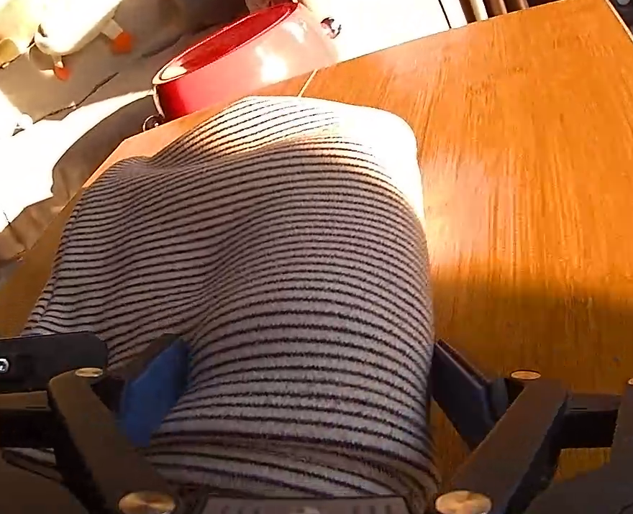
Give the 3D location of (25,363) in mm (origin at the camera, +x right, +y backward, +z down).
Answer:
(-92, -151, 35)

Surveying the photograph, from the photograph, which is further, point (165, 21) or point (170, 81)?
point (165, 21)

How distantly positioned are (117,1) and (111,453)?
1.75m

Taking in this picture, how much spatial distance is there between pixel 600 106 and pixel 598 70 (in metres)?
0.04

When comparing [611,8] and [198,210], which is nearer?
[198,210]

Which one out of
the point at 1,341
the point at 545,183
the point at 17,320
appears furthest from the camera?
the point at 17,320

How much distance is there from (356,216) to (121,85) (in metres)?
1.39

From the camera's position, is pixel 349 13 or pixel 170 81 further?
pixel 349 13

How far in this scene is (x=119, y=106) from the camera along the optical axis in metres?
1.17

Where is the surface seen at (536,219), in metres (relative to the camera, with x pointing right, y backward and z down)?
(0.092, -0.211, -0.015)

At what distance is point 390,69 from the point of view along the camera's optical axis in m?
0.41

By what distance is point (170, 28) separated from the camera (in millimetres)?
1491

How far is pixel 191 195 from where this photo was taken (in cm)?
18.2

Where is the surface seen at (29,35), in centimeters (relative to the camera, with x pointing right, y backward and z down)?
(-111.7, -174.6, -84.7)

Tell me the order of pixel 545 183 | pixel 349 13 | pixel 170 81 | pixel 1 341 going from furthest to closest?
pixel 349 13 → pixel 170 81 → pixel 545 183 → pixel 1 341

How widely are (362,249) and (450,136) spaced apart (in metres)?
0.17

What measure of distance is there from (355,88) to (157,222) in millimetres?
263

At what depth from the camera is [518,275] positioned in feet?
0.64

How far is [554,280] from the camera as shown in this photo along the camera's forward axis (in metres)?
0.18

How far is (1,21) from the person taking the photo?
1.80 metres

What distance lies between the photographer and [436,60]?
380 mm

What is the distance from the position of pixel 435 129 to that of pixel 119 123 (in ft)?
3.21

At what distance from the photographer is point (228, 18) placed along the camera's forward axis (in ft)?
4.45
